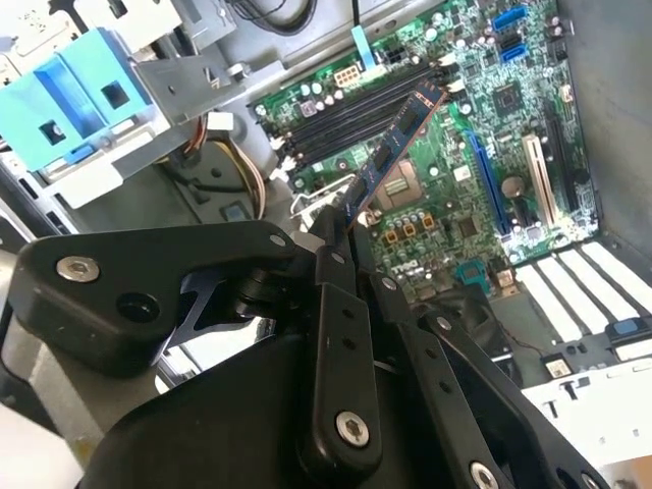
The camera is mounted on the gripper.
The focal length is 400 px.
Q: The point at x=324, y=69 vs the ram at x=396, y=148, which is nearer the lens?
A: The ram at x=396, y=148
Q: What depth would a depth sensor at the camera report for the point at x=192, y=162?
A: ~38.2 cm
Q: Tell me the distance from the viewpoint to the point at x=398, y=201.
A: ~37.4 cm
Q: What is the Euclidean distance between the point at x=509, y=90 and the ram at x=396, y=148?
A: ~24.1 cm
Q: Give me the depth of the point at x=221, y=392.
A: ~6.6 cm
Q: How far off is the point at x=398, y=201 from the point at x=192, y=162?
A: ~19.9 cm
